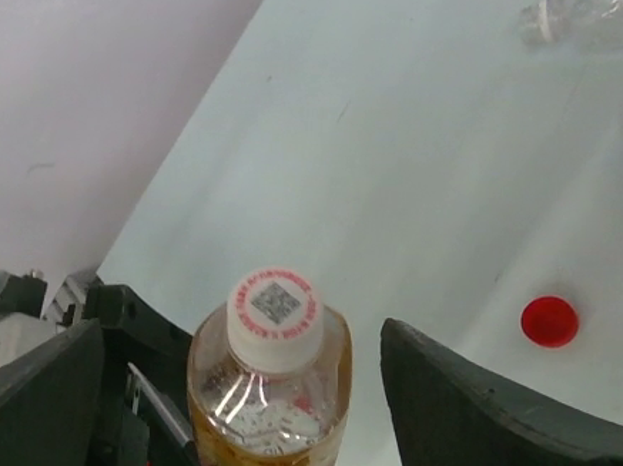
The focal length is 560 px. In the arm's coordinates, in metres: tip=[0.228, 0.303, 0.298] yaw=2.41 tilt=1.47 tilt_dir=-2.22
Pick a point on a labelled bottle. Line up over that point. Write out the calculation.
Labelled bottle: pixel (271, 355)
Going straight down, the gripper lands at: (286, 355)
Offset right in the picture ≈ -0.008 m
Offset up in the picture ≈ 0.003 m
Picture right, in the arm's axes = (cos(yaw), sin(yaw)) = (cos(2.41), sin(2.41)) = (-0.744, 0.668)
Picture up, in the arm's axes = (-sin(yaw), cos(yaw)) = (-0.668, -0.744)
Move = offset right × picture right + offset up × picture up = -0.008 × (-0.744, 0.668) + 0.003 × (-0.668, -0.744) = (0.004, -0.008) m
Goal = tip + move = (0.228, 0.303) + (0.004, -0.008) = (0.232, 0.295) m
Distance to move = √(0.004² + (-0.008)²) = 0.009 m
Lined up before moving (within 0.02 m)? 0.009 < 0.02, so yes
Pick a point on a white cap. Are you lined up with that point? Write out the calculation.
White cap: pixel (274, 309)
Going straight down, the gripper lands at: (286, 355)
Offset right in the picture ≈ -0.001 m
Offset up in the picture ≈ 0.014 m
Picture right, in the arm's axes = (cos(yaw), sin(yaw)) = (cos(2.41), sin(2.41)) = (-0.744, 0.668)
Picture up, in the arm's axes = (-sin(yaw), cos(yaw)) = (-0.668, -0.744)
Move = offset right × picture right + offset up × picture up = -0.001 × (-0.744, 0.668) + 0.014 × (-0.668, -0.744) = (-0.009, -0.011) m
Goal = tip + move = (0.228, 0.303) + (-0.009, -0.011) = (0.219, 0.292) m
Distance to move = √((-0.009)² + (-0.011)²) = 0.014 m
Lined up (within 0.02 m)? 0.014 < 0.02, so yes
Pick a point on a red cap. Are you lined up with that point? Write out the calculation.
Red cap: pixel (549, 322)
Going straight down, the gripper lands at: (286, 355)
Offset right in the picture ≈ 0.028 m
Offset up in the picture ≈ 0.093 m
Picture right, in the arm's axes = (cos(yaw), sin(yaw)) = (cos(2.41), sin(2.41)) = (-0.744, 0.668)
Picture up, in the arm's axes = (-sin(yaw), cos(yaw)) = (-0.668, -0.744)
Move = offset right × picture right + offset up × picture up = 0.028 × (-0.744, 0.668) + 0.093 × (-0.668, -0.744) = (-0.083, -0.050) m
Goal = tip + move = (0.228, 0.303) + (-0.083, -0.050) = (0.145, 0.253) m
Distance to move = √((-0.083)² + (-0.050)²) = 0.097 m
Lined up (within 0.02 m)? 0.097 ≥ 0.02, so no
